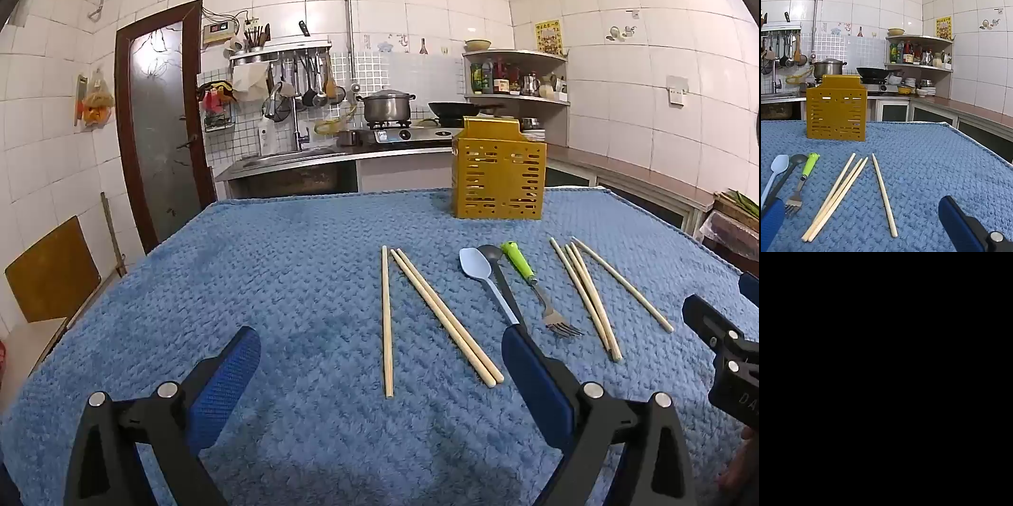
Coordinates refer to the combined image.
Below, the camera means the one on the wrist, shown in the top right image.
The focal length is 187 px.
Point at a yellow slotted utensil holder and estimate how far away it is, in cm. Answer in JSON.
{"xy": [836, 114], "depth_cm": 45.2}
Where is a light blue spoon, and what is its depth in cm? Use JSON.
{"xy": [771, 183], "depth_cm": 26.6}
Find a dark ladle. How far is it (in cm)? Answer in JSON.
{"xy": [787, 174], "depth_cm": 30.0}
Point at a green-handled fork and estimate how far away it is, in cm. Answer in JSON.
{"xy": [804, 180], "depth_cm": 28.7}
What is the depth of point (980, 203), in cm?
23.3
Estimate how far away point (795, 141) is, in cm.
45.4
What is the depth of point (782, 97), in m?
1.193
